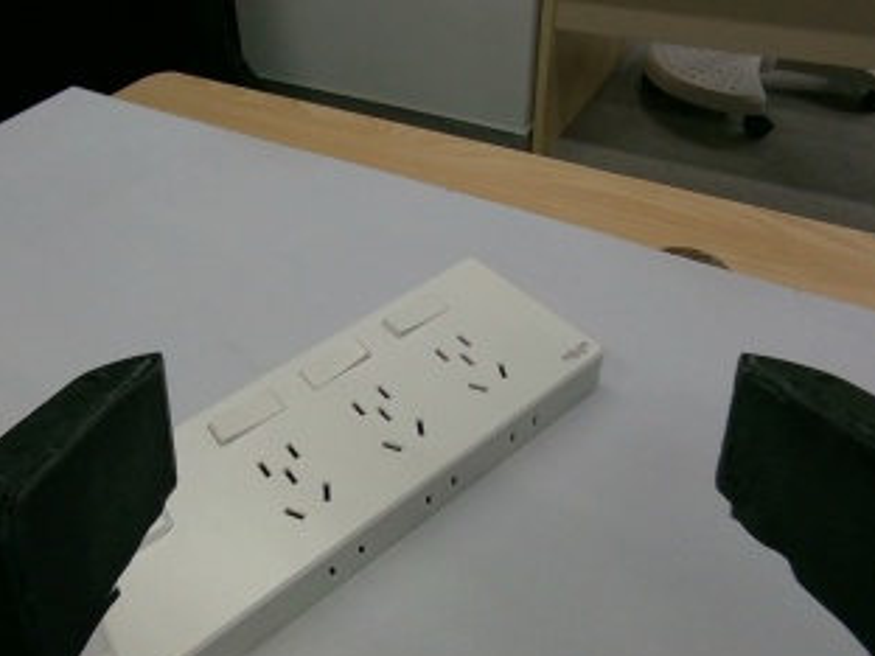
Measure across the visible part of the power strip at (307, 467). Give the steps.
Physical size ≈ 21.0 cm
Edge pixels: (104, 626), (527, 297)
Size in the image = sqrt((527 - 104)^2 + (626 - 297)^2) = 536 px
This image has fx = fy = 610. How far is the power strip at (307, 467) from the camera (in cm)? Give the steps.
Depth = focal length * physical size / size in the image = 610 * 21.0 / 536 = 23.9 cm
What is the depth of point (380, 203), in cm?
39.1
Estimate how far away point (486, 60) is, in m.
1.458
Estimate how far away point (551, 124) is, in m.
1.537
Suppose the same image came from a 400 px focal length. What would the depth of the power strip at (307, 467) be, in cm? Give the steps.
Depth = focal length * physical size / size in the image = 400 * 21.0 / 536 = 15.7 cm
